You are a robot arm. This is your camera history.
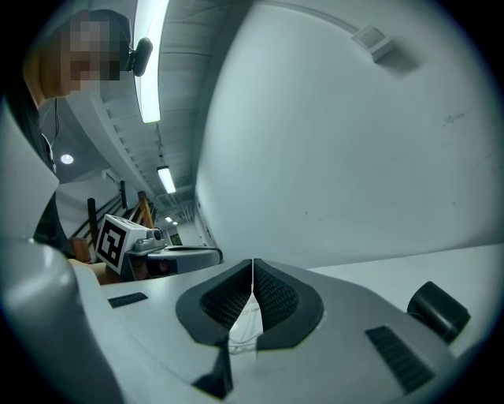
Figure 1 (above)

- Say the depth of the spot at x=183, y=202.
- roughly 142 inches
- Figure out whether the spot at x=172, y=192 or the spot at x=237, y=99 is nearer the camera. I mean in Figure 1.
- the spot at x=237, y=99
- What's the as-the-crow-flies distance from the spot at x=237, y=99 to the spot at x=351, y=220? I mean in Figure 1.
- roughly 34 inches
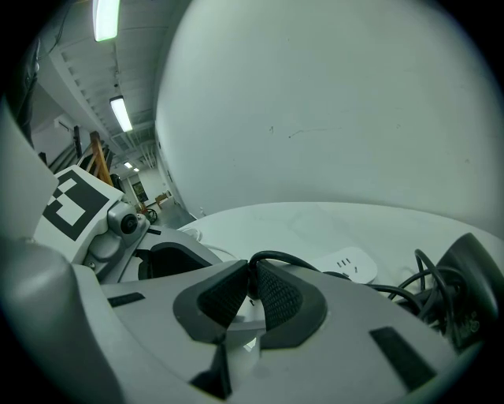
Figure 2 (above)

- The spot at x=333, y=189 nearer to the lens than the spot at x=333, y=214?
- no
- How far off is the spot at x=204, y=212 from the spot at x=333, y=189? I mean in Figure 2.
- roughly 53 inches
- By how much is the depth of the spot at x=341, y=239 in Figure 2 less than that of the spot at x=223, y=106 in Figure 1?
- 23 inches
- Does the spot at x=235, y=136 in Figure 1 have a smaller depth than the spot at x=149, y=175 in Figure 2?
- yes
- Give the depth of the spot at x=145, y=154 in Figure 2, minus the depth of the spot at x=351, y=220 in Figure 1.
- 113 inches
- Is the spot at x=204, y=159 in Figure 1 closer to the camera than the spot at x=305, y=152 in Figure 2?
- no
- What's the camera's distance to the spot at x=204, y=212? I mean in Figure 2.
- roughly 54 inches
